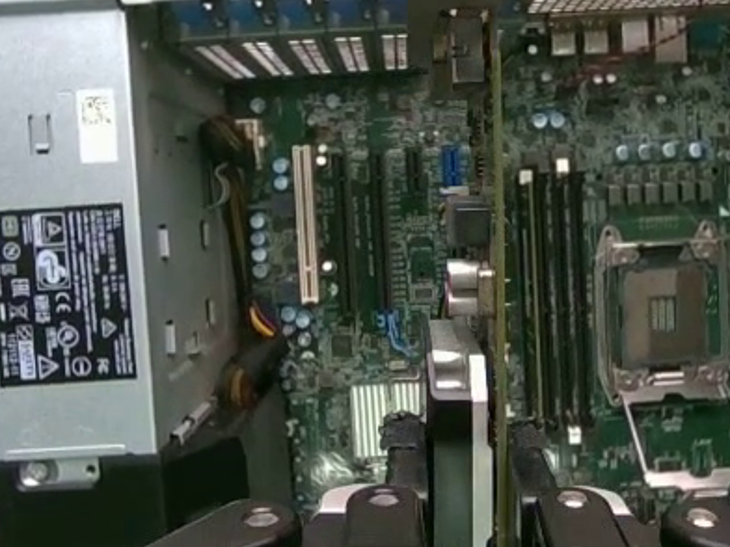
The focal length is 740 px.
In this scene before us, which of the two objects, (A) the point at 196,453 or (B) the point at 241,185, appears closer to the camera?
(A) the point at 196,453

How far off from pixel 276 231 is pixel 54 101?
0.163m

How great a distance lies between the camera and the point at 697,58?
39.3 centimetres

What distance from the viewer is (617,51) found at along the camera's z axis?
378mm

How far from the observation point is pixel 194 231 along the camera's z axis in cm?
34.6

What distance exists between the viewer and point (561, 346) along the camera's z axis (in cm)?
41.2

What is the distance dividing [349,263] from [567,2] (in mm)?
179

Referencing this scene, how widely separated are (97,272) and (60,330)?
25mm

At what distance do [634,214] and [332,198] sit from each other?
17.1 cm

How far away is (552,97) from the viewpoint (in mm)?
401

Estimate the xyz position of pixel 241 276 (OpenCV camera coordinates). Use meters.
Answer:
(-0.067, 0.001, 0.412)

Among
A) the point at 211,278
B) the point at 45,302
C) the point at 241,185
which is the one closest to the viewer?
the point at 45,302

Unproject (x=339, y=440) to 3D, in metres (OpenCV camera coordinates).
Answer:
(-0.013, 0.094, 0.425)

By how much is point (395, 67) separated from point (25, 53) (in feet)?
0.621

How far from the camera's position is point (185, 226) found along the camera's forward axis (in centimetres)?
32.9

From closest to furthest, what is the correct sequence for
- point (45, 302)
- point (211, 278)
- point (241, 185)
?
point (45, 302), point (211, 278), point (241, 185)

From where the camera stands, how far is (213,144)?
35.2 centimetres

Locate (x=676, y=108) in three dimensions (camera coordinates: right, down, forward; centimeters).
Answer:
(17.7, -9.3, 39.8)

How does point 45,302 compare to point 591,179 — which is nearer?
point 45,302

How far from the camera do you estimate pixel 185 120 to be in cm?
33.3

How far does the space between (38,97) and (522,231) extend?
251 millimetres

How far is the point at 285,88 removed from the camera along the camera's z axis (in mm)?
408

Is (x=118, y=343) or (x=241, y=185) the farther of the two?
(x=241, y=185)
